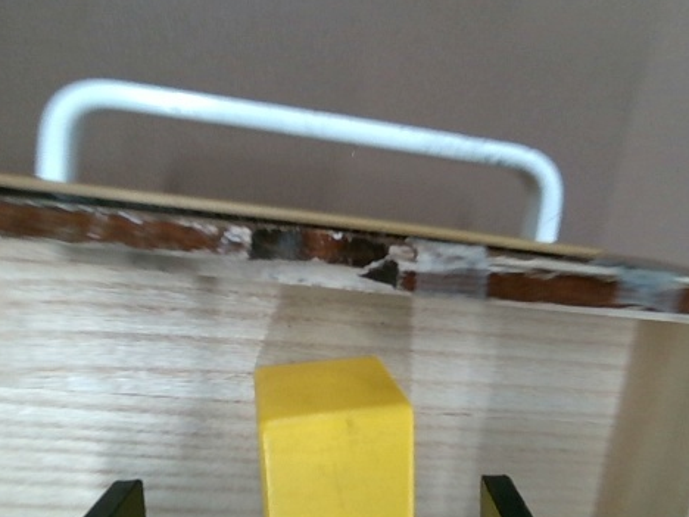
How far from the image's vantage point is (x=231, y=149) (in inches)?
11.90

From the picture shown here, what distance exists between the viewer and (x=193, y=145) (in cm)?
29.8

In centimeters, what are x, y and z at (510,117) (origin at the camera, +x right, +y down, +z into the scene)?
(9.4, -8.0, 32.3)

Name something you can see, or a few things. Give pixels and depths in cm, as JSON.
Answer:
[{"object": "yellow block", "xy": [331, 452], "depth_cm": 14.8}]

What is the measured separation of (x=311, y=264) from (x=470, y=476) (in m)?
0.133

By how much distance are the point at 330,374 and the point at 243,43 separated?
182 millimetres

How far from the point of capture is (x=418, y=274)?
15.0 cm

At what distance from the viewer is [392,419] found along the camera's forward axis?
5.86 inches

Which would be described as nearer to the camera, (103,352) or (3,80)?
(103,352)

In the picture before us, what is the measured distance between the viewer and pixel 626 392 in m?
0.240

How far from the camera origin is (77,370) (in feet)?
0.678

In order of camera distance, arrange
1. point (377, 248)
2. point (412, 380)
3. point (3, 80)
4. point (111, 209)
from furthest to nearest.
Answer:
1. point (3, 80)
2. point (412, 380)
3. point (377, 248)
4. point (111, 209)

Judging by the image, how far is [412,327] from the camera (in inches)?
8.69

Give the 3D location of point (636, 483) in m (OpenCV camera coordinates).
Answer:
(0.122, 0.094, 0.232)

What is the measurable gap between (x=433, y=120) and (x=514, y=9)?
7.2 cm

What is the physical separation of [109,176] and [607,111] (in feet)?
0.918

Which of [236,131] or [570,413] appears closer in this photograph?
[570,413]

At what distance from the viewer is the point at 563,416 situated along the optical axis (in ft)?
0.783
